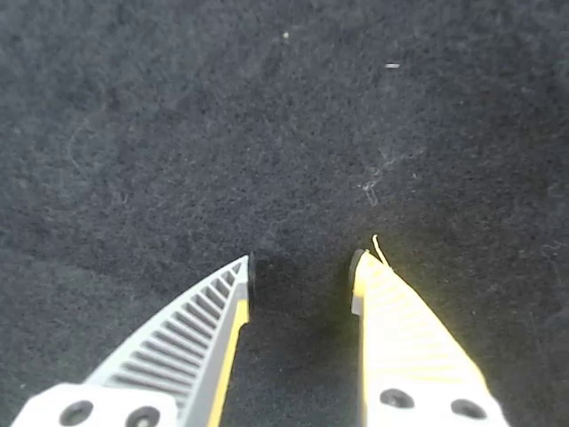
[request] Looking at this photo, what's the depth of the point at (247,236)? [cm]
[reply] I'd estimate 13.4 cm.
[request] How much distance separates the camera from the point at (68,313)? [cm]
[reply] About 14.5 cm.
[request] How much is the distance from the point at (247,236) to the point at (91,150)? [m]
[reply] roughly 0.056 m
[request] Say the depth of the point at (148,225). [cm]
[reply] Its depth is about 13.4 cm.
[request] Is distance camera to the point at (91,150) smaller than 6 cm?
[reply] no
